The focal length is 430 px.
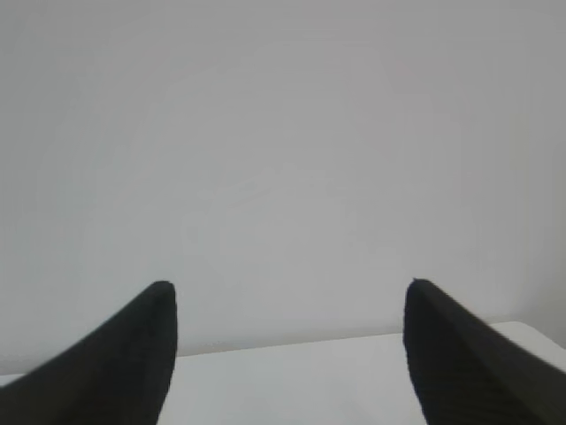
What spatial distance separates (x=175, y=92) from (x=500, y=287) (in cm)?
56.5

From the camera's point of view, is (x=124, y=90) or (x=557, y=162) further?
(x=557, y=162)

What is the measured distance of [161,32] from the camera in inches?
15.70

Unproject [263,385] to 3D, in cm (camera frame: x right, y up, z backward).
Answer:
(-2.1, -20.8, -48.6)

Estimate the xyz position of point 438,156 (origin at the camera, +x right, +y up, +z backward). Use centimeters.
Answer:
(19.4, 5.2, -54.7)

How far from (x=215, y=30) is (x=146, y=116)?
10.5cm

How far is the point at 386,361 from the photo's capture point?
0.570 m

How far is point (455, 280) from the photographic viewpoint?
25.21 inches

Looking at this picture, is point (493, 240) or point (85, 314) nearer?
point (85, 314)

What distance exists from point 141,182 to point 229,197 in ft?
0.301

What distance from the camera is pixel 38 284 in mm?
430

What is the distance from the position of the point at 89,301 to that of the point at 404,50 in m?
0.434

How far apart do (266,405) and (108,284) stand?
208 mm

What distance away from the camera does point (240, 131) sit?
1.476ft

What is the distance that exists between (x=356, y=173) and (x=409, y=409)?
0.899ft

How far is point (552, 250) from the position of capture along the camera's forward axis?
0.685 metres

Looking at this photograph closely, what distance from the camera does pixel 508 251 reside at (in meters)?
0.654

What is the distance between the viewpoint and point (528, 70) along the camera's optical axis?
1.803ft

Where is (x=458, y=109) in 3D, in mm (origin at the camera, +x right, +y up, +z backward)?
(213, 108, -533)

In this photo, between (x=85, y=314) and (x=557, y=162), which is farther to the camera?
(x=557, y=162)

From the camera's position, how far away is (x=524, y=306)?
716mm
